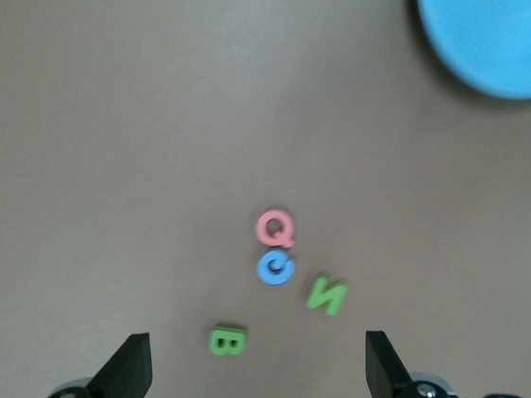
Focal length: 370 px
Q1. In an image editor, if I drag the gripper horizontally until it overlaps the green letter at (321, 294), which direction, left or right, do I drag?
A1. right

Q2. Suppose a hand presses on the camera-view right side of the green letter and shoves it sideways; will the green letter go away from the gripper or toward the gripper?
A2. toward the gripper

